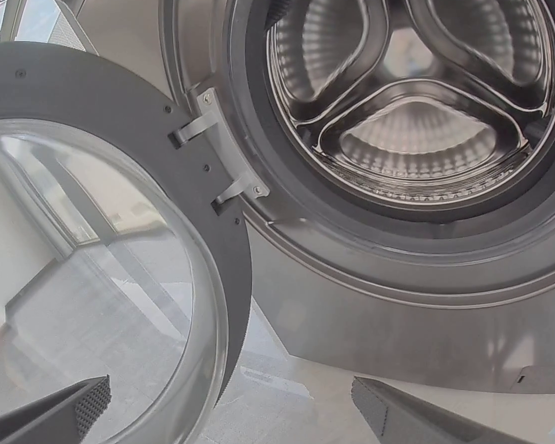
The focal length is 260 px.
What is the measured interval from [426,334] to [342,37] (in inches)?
18.71

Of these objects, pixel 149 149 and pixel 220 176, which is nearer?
pixel 149 149

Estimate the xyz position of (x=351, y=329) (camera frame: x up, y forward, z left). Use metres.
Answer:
(-0.159, 0.376, -0.117)

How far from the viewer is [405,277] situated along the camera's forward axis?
28.0 centimetres

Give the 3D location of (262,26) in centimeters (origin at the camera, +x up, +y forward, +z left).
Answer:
(17.3, 20.5, 0.6)

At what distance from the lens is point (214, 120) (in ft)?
0.856

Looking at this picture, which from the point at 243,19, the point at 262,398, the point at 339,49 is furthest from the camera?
the point at 262,398

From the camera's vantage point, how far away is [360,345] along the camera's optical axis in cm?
39.2

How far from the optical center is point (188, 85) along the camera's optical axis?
0.817 ft

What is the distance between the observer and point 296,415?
1.400 feet

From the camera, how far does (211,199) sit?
0.257 m

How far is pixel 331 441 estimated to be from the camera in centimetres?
36.3

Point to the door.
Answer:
(33, 286)

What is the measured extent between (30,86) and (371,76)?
474 millimetres

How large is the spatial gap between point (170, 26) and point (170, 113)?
9.1cm

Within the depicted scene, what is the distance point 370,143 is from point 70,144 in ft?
1.614

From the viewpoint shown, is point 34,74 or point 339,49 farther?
point 339,49

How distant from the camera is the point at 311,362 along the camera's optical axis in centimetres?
52.0
